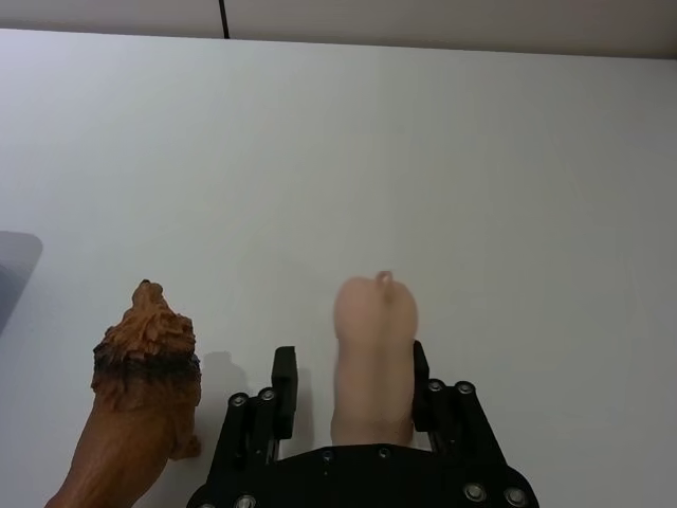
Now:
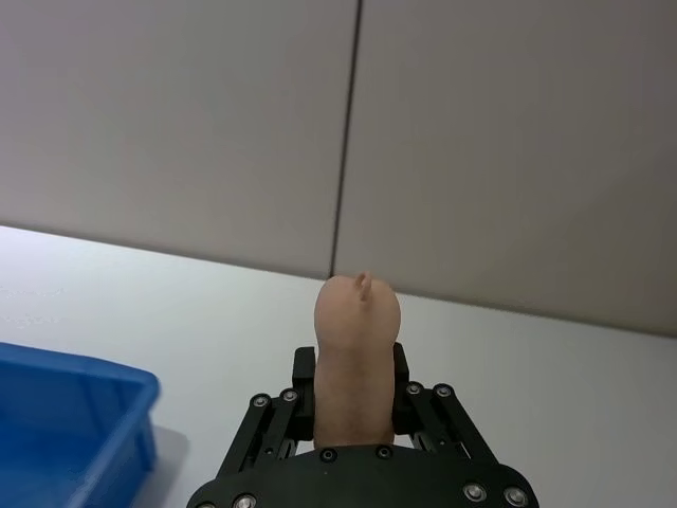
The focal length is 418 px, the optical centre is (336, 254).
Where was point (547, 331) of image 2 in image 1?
[503, 61]
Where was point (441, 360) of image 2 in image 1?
[373, 105]
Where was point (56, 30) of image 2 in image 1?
out of view
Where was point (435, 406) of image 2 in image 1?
on the gripper
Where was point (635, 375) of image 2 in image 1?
[605, 93]
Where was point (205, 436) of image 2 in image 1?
[63, 231]
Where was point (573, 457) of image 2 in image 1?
[534, 184]
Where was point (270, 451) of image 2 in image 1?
on the gripper
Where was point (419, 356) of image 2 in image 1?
[344, 104]
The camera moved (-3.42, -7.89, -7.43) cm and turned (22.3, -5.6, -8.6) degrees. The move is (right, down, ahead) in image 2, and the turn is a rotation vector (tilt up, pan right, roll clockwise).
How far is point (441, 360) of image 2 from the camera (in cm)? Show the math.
Same point in image 1: (373, 105)
Lens distortion: small
Corrected for the turn = (373, 105) rotated by (-22.3, 5.6, 8.6) degrees = (421, 282)
Parallax in y = 282 − 360 = -78 px
Pixels from centre = 282 − 254 = 28 px
Depth = (focal length × move down − pixels from centre × move ahead) / parallax = (418 × (-7.89) − 28 × (-7.43)) / (-78) = (-3298.02 − (-208.04)) / (-78) = -3089.98 / (-78) = 39.6 cm
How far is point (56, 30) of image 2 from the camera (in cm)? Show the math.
Same point in image 1: out of view, so can't triangulate
Depth ≈ 40.6 cm
